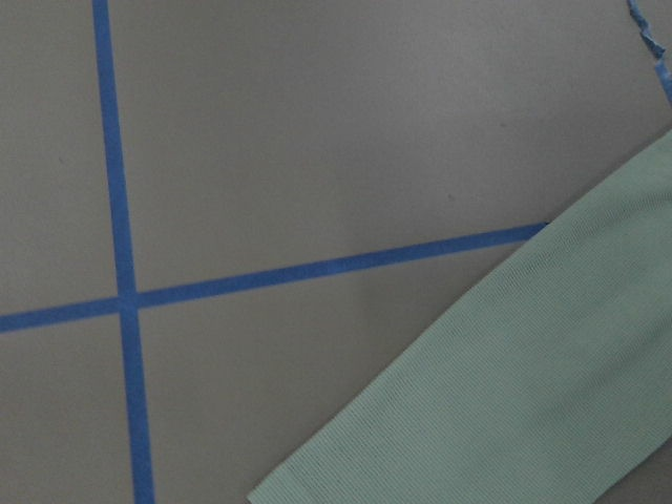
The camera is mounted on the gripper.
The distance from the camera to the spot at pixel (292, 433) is 267 millimetres.
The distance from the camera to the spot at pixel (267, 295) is 287 millimetres.
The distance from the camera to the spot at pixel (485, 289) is 302 millimetres.
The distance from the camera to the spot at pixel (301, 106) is 327 millimetres.
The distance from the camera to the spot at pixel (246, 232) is 297 millimetres.
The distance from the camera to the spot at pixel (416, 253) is 306 millimetres.
